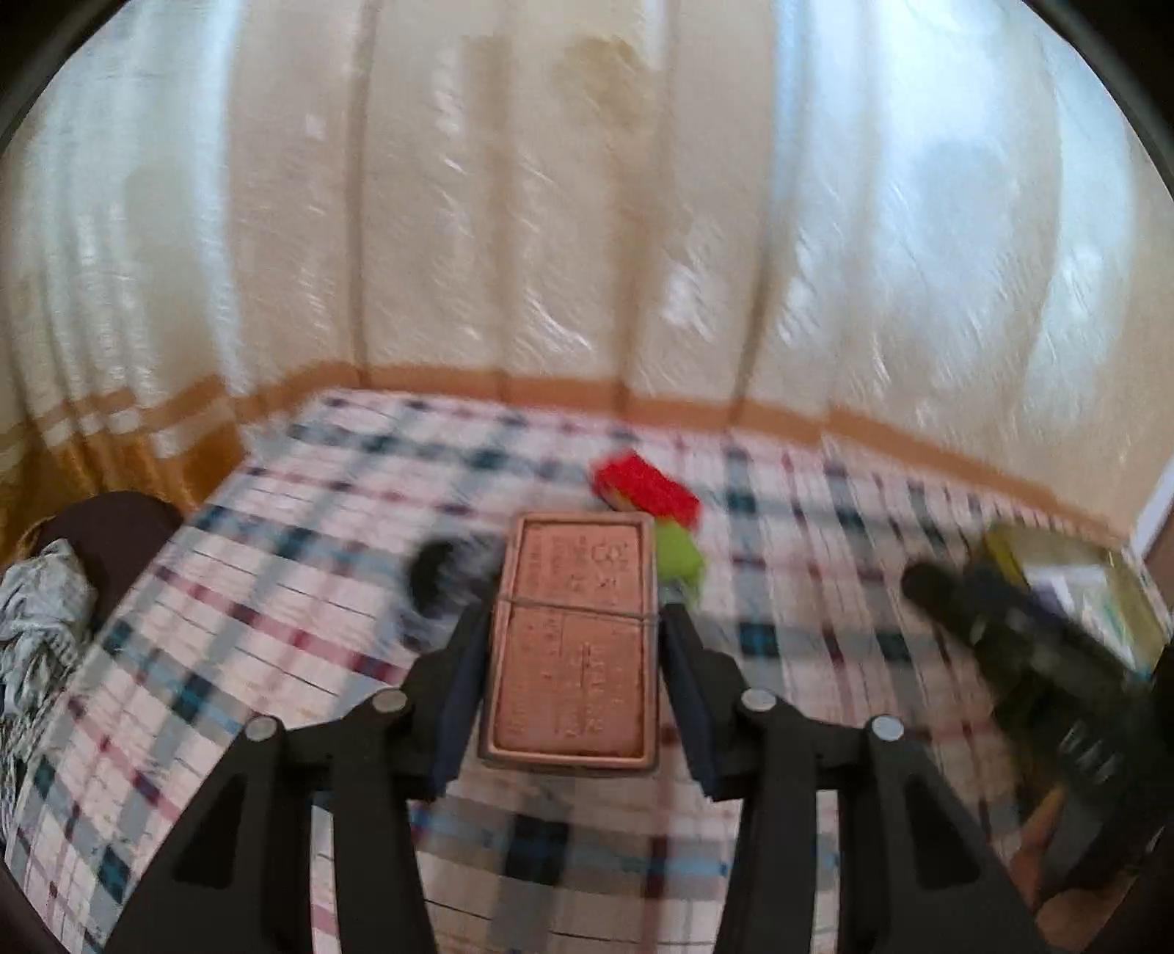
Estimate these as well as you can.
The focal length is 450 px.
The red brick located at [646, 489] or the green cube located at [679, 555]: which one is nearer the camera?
green cube
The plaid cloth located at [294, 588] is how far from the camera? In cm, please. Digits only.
19.5
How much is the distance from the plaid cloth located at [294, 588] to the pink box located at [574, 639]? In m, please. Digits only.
0.168
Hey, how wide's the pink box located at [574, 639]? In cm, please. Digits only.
4.2
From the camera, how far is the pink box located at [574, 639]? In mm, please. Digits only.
107
